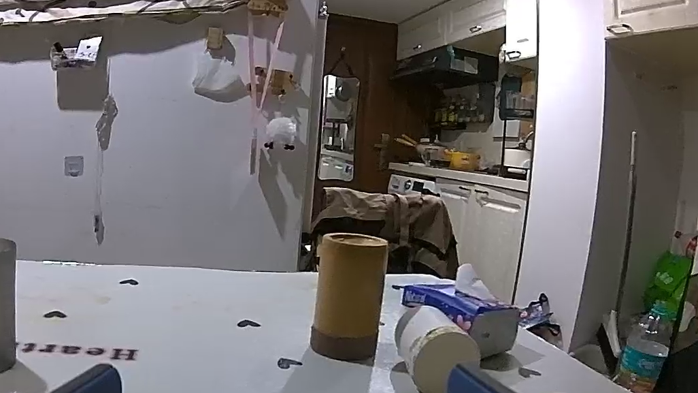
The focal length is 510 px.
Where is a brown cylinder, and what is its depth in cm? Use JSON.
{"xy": [351, 259], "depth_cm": 48.8}
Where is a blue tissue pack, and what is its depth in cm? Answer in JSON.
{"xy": [490, 324], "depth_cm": 49.9}
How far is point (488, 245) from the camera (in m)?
2.258
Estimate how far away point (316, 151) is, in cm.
143.8
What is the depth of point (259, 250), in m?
1.436
